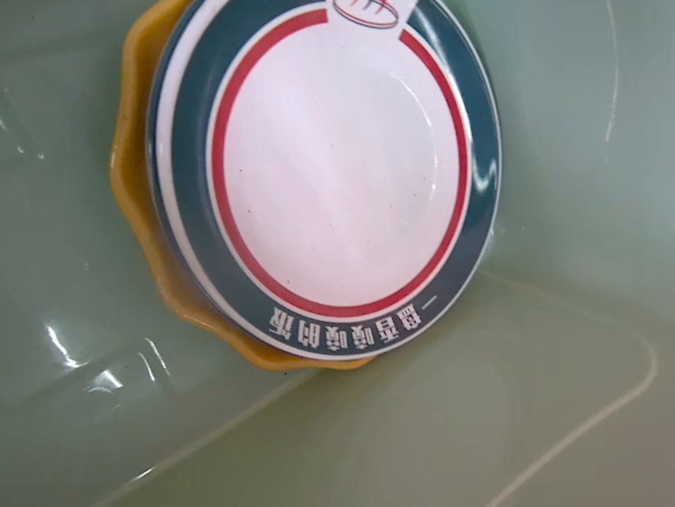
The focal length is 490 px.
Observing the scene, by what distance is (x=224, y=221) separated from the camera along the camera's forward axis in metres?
0.233

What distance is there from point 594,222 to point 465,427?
0.133m

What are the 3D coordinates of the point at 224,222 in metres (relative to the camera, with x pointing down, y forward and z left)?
(-0.012, 0.233, 0.047)

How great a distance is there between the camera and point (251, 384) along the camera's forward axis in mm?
273

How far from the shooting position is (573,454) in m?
0.177

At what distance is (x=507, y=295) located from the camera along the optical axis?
28.5cm

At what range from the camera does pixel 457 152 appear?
0.901ft

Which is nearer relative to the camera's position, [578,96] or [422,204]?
[578,96]

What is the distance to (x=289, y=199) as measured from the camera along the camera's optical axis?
0.249 metres

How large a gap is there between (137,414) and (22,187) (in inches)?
4.04

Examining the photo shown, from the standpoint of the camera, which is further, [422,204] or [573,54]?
[422,204]

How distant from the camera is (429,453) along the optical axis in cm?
20.7

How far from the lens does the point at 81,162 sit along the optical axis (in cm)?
23.3

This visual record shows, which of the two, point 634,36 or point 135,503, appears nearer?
point 634,36

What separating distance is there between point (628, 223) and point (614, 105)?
57 millimetres

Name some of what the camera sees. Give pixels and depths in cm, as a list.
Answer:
- yellow scalloped plate (136, 113): 21.8 cm

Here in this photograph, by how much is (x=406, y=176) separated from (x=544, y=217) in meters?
0.089

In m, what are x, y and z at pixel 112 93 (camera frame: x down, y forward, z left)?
(-0.061, 0.234, 0.089)
